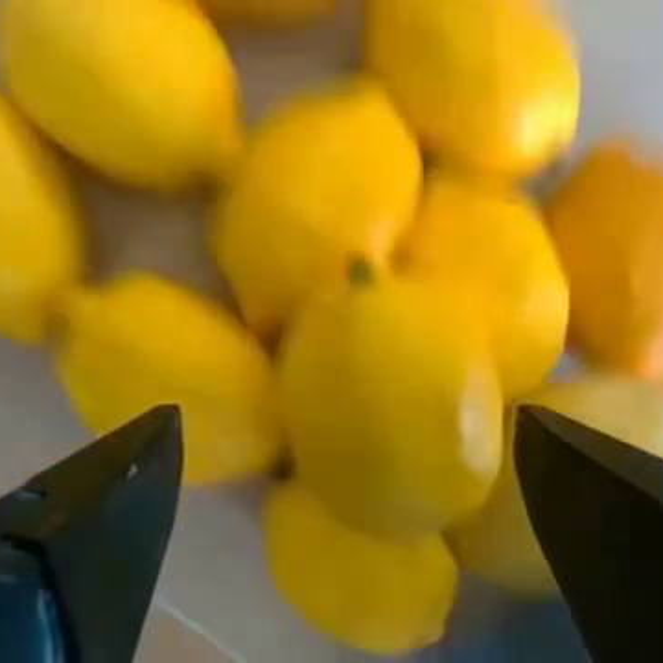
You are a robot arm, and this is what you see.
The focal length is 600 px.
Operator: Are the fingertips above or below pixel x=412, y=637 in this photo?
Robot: Above
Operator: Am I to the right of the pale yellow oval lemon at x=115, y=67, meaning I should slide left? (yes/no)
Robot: Yes
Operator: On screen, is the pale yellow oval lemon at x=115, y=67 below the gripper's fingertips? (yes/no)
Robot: No
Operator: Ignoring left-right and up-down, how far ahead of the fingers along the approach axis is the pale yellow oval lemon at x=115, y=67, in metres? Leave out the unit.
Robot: 0.054
